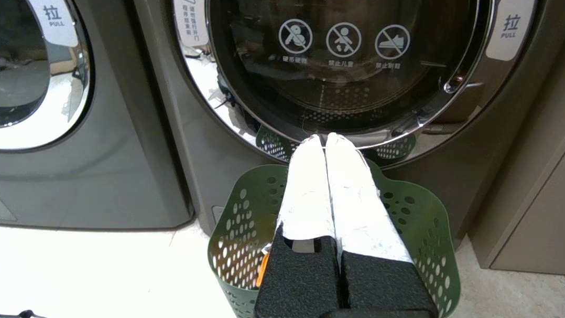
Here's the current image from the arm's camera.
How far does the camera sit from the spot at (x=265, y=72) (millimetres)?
573 mm.
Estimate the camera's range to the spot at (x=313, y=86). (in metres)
0.576 m.
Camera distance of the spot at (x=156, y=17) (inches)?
21.4 in.
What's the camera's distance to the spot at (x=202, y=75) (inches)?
23.2 in.
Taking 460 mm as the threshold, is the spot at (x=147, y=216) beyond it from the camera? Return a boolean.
True
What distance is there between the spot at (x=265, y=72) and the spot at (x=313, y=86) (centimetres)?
8.2 cm.
